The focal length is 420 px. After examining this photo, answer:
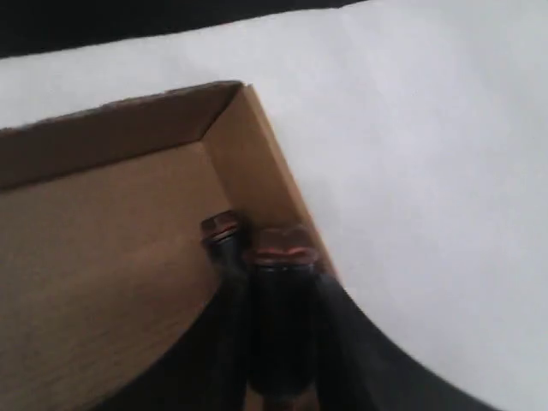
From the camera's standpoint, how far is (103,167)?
7.29 inches

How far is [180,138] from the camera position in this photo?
0.191m

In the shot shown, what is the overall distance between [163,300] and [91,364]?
0.035 m

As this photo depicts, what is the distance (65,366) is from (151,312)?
0.116 ft

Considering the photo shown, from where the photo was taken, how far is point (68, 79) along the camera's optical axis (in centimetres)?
19.0

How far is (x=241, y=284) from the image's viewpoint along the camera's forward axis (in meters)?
0.106

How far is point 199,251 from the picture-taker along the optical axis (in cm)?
19.3

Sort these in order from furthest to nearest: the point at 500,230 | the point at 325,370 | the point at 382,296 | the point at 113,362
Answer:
1. the point at 500,230
2. the point at 382,296
3. the point at 113,362
4. the point at 325,370

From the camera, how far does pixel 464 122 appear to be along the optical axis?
29.3 centimetres

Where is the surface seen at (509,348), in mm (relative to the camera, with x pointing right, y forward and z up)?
(139, 253, -96)

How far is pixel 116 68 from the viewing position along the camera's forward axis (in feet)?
0.658

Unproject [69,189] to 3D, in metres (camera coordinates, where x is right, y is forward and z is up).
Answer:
(-0.085, 0.177, -0.001)

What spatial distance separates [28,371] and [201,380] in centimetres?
12.2

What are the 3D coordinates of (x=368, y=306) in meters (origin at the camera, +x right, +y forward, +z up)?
(0.049, 0.222, -0.062)

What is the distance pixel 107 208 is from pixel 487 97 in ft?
0.891

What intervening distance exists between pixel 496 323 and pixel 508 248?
0.050 m

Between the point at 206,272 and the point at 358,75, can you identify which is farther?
the point at 358,75

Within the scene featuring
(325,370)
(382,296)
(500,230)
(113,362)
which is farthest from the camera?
(500,230)

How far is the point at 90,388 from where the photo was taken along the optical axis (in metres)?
0.162

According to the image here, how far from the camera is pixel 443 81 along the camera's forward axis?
296 mm

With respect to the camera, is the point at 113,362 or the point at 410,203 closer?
the point at 113,362
